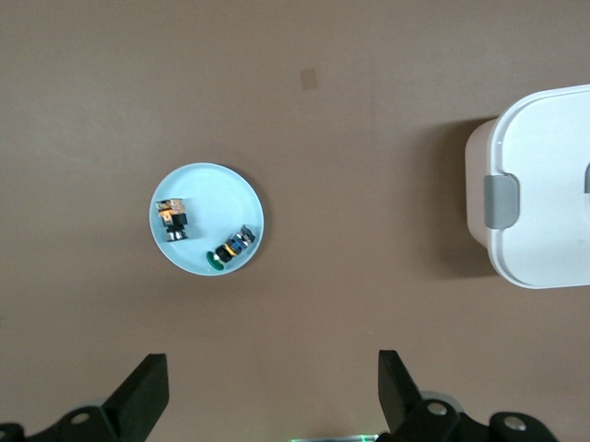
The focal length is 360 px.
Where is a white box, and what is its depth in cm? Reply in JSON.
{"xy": [545, 184], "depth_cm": 40.0}
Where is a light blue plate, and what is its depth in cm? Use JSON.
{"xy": [209, 180], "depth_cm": 57.3}
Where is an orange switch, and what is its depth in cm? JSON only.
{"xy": [182, 221], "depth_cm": 56.9}
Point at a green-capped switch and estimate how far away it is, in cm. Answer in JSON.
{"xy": [230, 250], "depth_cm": 55.5}
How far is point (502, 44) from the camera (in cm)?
51.6
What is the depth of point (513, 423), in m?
0.095
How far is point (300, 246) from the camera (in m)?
0.590
